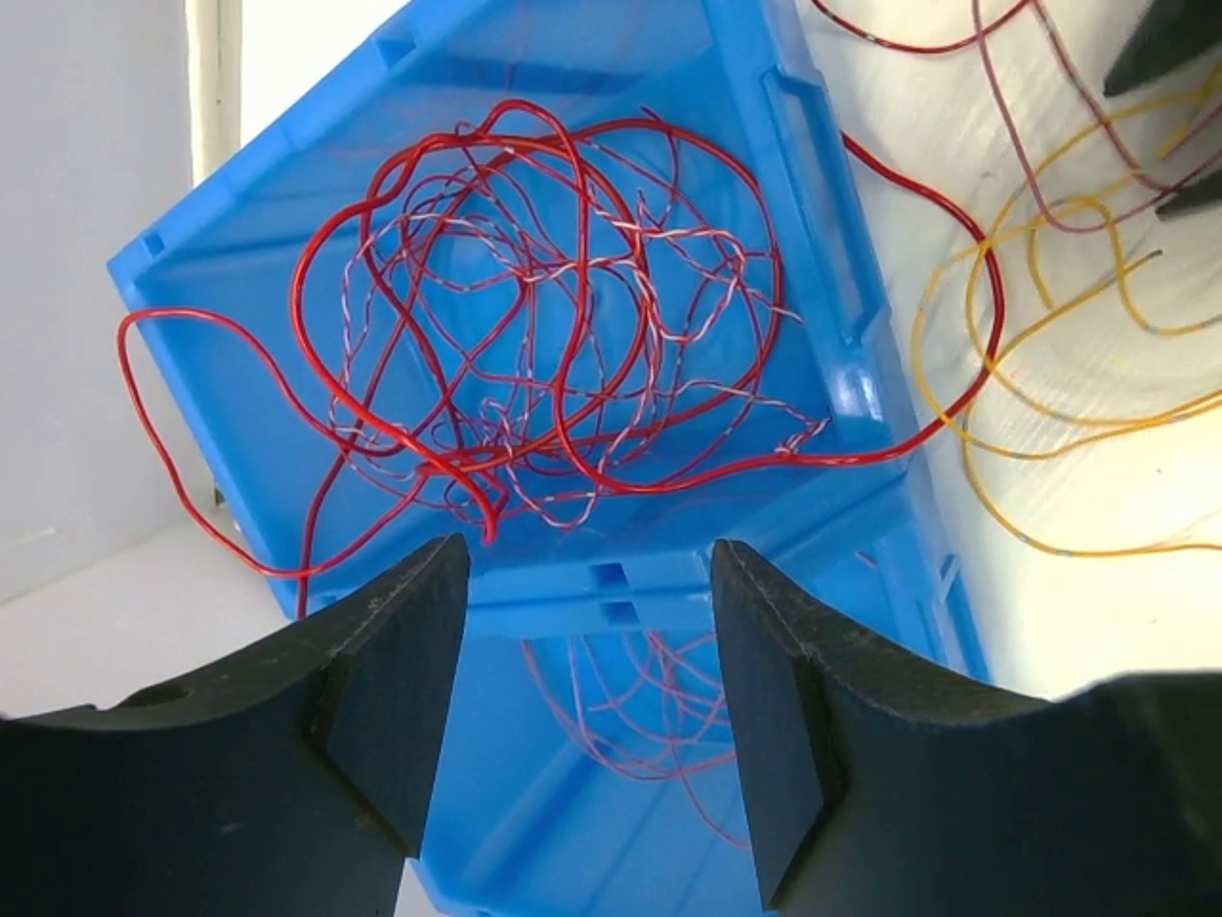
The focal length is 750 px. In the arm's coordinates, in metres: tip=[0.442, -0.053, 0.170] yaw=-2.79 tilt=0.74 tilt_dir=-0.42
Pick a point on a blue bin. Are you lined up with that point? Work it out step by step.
Blue bin: pixel (409, 67)
Going straight down, the gripper lands at: (826, 378)
Error right in the picture ≈ -0.074 m
Error up in the picture ≈ 0.093 m
Picture right, in the arm's axes = (cos(yaw), sin(yaw)) = (cos(-2.79), sin(-2.79)) = (-0.939, -0.344)
Picture up, in the arm's axes = (-sin(yaw), cos(yaw)) = (0.344, -0.939)
Move = error right × picture right + error up × picture up = -0.074 × (-0.939, -0.344) + 0.093 × (0.344, -0.939) = (0.101, -0.062) m
Target = tip + move = (0.442, -0.053) + (0.101, -0.062) = (0.543, -0.115) m
Length of the move = √(0.101² + (-0.062)²) = 0.119 m
Lined up (within 0.02 m)? 0.119 ≥ 0.02, so no
